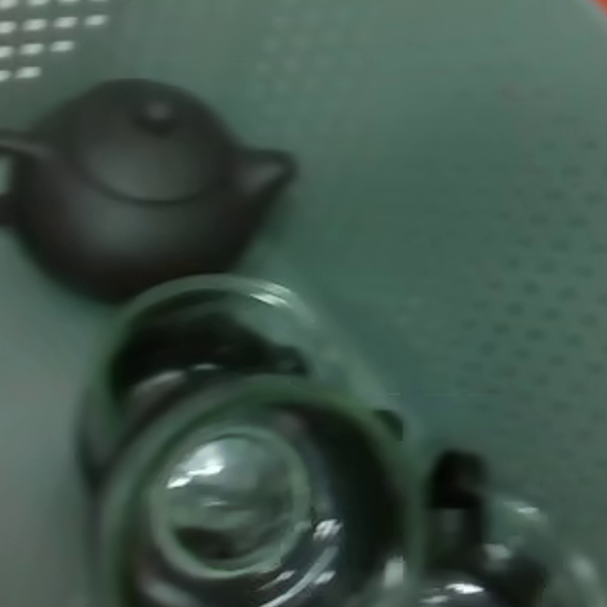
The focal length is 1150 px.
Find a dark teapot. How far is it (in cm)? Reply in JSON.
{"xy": [132, 193], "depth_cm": 35.5}
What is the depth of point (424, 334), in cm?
37.6
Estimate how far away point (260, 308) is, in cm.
35.8
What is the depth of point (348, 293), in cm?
39.8
